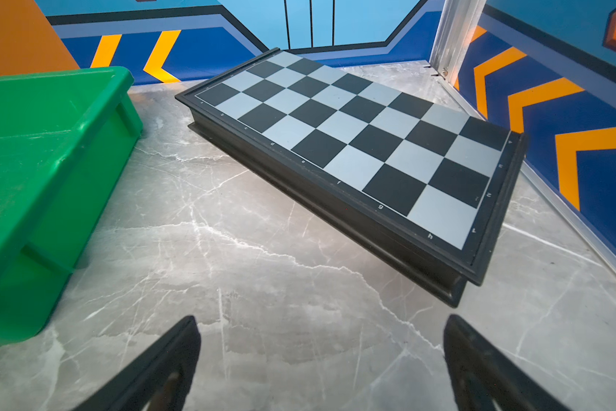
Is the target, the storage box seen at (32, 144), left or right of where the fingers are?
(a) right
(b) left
b
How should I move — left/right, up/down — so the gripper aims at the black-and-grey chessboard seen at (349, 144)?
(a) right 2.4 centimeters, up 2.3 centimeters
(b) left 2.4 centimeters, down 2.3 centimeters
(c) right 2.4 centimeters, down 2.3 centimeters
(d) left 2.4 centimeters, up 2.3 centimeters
a
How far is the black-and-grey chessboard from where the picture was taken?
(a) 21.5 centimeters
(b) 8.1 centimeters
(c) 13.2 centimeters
a
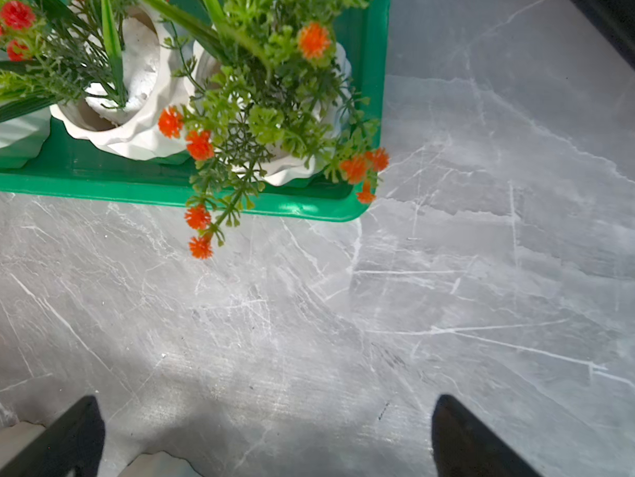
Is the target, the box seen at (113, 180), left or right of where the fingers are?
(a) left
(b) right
a
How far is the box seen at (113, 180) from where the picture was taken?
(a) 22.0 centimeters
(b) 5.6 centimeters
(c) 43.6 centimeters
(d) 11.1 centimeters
a
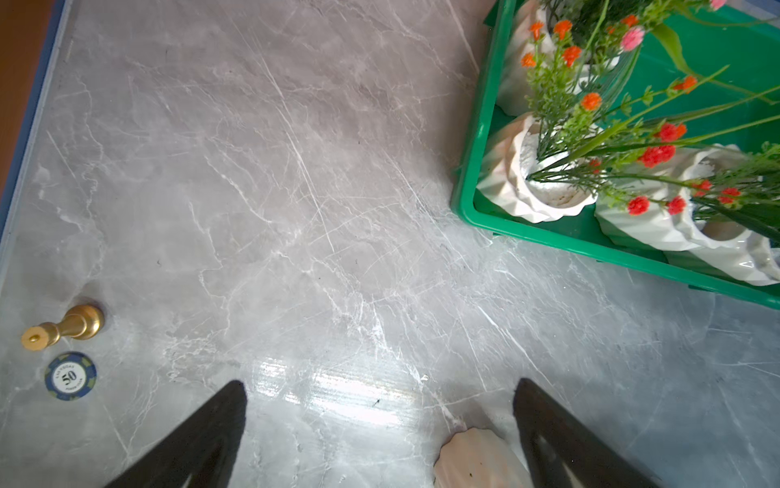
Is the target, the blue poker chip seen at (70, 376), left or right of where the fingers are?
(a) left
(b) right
a
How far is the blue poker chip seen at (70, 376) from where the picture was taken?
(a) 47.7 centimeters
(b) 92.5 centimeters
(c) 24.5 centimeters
c
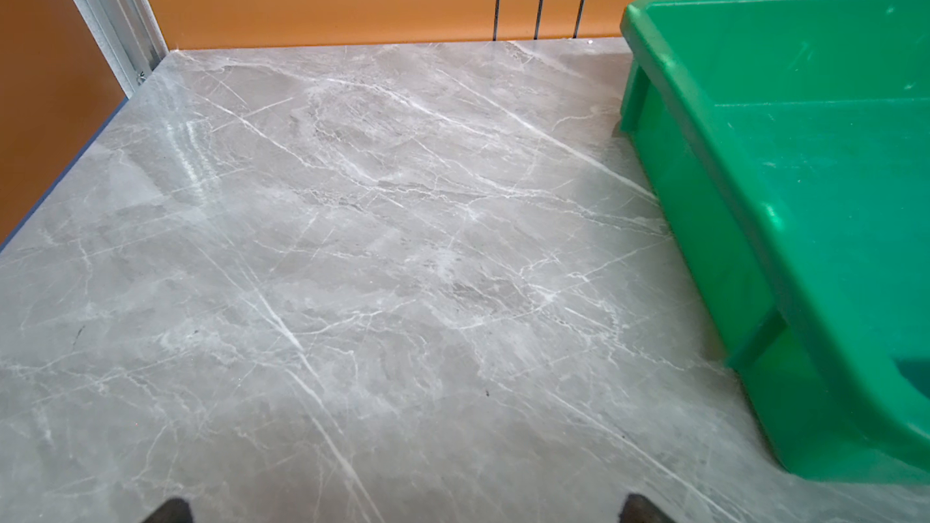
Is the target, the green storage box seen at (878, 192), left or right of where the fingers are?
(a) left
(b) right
b
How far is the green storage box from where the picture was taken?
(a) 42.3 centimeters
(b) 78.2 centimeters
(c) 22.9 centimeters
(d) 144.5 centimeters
c
